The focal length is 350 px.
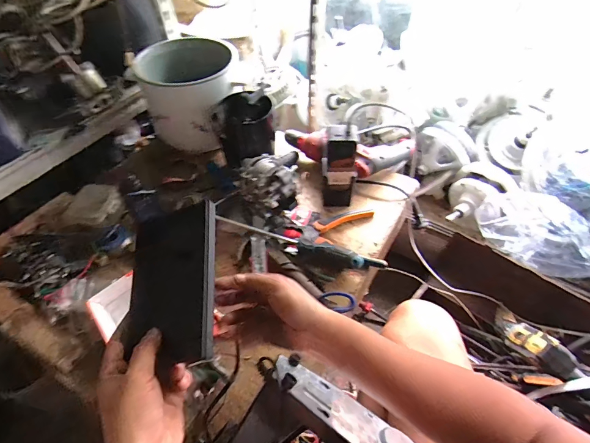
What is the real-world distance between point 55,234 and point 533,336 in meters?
0.838

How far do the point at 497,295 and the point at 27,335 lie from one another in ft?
2.983

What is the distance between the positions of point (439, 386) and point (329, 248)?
29.0 cm

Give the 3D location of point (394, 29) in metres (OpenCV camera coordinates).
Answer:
(0.286, -0.553, 0.999)

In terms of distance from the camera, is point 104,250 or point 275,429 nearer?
point 275,429

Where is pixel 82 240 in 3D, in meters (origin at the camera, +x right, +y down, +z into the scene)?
(-0.372, 0.032, 0.605)

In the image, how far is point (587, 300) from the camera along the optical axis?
2.218ft

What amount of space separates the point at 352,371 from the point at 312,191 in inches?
16.92

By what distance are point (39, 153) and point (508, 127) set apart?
1.020 m

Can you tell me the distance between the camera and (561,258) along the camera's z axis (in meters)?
0.711

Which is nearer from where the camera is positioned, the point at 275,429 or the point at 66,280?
the point at 275,429

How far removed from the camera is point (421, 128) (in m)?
0.878

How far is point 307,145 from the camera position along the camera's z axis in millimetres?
745

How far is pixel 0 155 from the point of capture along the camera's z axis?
63.4 centimetres

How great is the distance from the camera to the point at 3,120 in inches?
25.39

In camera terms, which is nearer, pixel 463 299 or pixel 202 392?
pixel 202 392

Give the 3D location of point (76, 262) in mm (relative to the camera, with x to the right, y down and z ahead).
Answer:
(-373, 70, 591)

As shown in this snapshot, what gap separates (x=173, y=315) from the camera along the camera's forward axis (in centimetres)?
34.1

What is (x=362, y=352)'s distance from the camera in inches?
13.93

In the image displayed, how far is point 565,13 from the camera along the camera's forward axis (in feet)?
2.280

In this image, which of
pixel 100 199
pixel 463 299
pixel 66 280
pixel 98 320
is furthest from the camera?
pixel 463 299

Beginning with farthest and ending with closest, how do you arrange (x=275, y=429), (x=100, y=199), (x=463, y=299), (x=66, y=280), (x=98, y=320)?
(x=463, y=299), (x=100, y=199), (x=66, y=280), (x=98, y=320), (x=275, y=429)

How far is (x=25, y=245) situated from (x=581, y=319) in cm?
105.1
